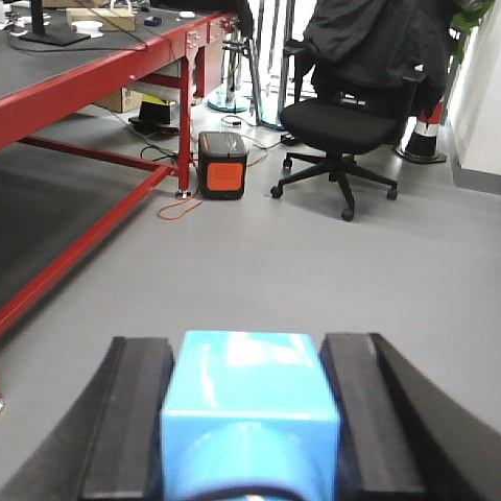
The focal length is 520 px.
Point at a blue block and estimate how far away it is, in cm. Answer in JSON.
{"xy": [249, 414], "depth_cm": 8.3}
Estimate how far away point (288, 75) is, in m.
3.27
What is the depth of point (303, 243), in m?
2.22
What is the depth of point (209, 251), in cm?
212.8
